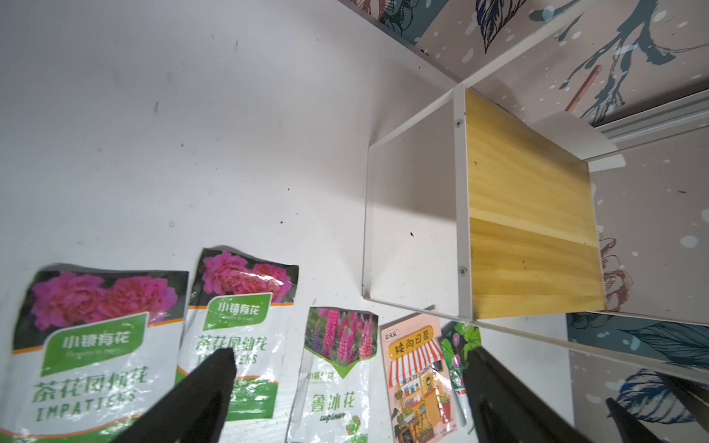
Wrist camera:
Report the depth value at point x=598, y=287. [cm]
Roughly 32.2 centimetres.

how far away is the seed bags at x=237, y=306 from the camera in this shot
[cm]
Roughly 25.3 centimetres.

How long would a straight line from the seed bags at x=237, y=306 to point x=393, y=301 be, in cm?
Roughly 20.8 centimetres.

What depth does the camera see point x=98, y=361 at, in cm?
Roughly 20.0 centimetres.

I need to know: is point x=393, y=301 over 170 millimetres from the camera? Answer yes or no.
Yes.

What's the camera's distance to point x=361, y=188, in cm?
Roughly 35.9 centimetres.

